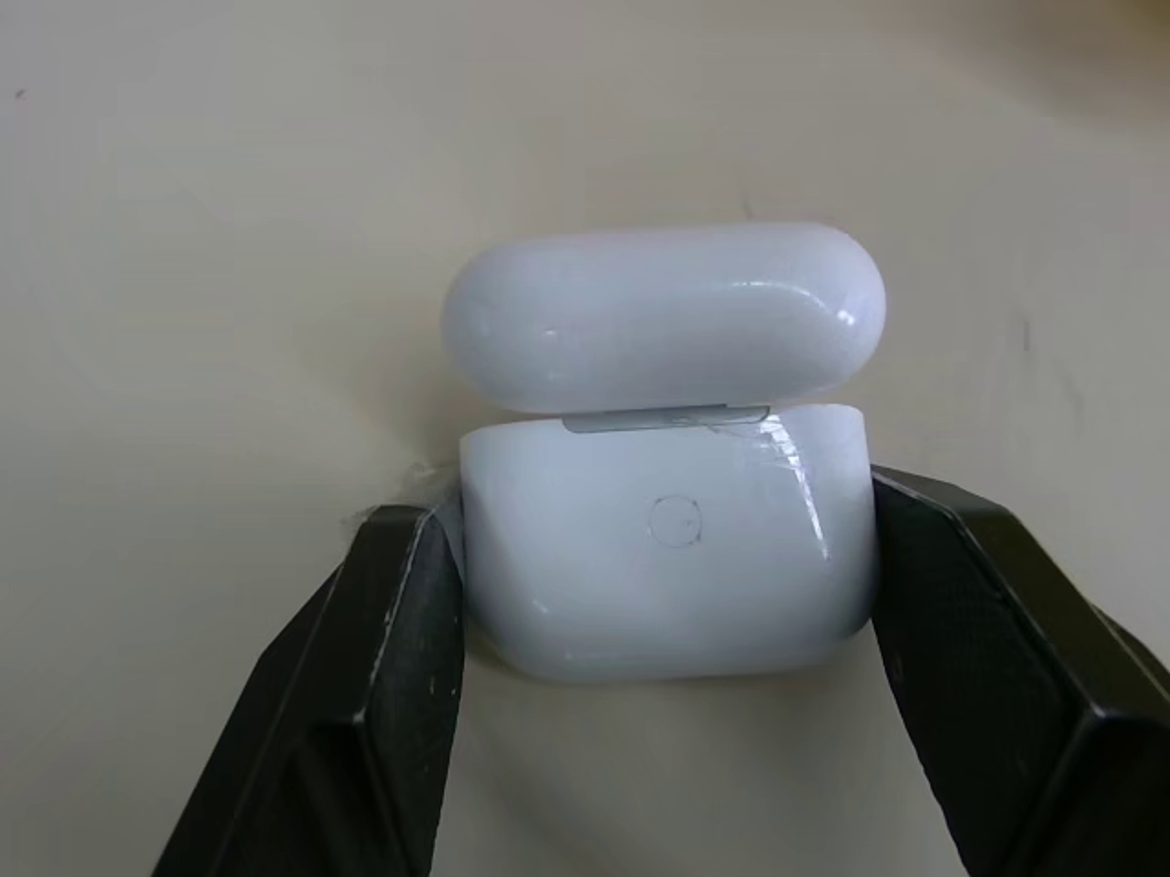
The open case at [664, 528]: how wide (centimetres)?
5.0 centimetres
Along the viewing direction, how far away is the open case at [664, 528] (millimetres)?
84 millimetres
